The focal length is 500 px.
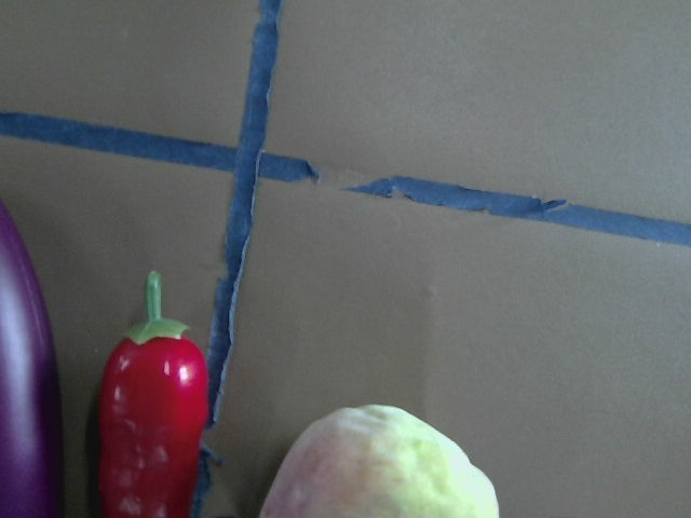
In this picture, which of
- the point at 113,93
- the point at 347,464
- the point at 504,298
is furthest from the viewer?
the point at 504,298

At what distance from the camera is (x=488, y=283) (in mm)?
214

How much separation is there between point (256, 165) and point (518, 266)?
0.119 m

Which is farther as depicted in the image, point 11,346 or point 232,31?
point 232,31

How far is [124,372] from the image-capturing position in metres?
0.158

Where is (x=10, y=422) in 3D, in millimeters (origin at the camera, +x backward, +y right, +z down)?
(-158, -107, 53)

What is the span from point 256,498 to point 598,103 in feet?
0.735

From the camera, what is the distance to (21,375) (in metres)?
0.162

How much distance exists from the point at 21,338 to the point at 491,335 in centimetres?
17.6

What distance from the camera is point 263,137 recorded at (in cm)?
20.2

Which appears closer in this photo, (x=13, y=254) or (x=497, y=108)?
(x=13, y=254)

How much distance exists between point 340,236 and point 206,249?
0.053m

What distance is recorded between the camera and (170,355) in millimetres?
161

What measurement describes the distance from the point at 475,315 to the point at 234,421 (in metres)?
0.107

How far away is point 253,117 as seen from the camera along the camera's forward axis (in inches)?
7.95

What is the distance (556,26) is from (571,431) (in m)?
0.180

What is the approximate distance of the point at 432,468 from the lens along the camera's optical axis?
5.62 inches

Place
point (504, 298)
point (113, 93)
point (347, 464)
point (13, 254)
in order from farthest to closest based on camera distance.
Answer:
point (504, 298) → point (113, 93) → point (13, 254) → point (347, 464)

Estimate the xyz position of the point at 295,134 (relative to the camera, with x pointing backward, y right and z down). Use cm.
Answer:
(-20.4, -2.1, -5.0)

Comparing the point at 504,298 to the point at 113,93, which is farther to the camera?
the point at 504,298

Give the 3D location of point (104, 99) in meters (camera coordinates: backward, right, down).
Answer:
(-0.193, -0.094, -0.061)

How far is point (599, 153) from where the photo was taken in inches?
8.86

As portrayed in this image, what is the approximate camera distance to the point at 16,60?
189 millimetres
